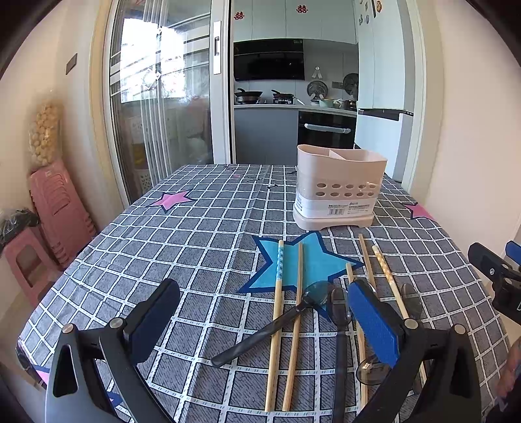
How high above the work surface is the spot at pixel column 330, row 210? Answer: Measured up from the work surface, the spot at pixel column 330, row 210 is at 3.6 centimeters.
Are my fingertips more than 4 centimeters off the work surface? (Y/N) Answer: Y
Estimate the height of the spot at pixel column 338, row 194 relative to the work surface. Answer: Relative to the work surface, the height of the spot at pixel column 338, row 194 is 6.6 centimeters.
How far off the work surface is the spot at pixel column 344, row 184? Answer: Relative to the work surface, the height of the spot at pixel column 344, row 184 is 8.4 centimeters.
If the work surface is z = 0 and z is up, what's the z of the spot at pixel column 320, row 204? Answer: Relative to the work surface, the height of the spot at pixel column 320, row 204 is 4.7 centimeters.
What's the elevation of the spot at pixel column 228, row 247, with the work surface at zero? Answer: Relative to the work surface, the height of the spot at pixel column 228, row 247 is 0.0 centimeters.
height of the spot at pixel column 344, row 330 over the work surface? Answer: The spot at pixel column 344, row 330 is 0.0 centimeters above the work surface.
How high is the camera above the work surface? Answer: The camera is 19.2 centimeters above the work surface.
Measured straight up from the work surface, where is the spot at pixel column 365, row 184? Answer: The spot at pixel column 365, row 184 is 8.5 centimeters above the work surface.
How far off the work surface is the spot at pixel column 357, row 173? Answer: Relative to the work surface, the height of the spot at pixel column 357, row 173 is 10.3 centimeters.
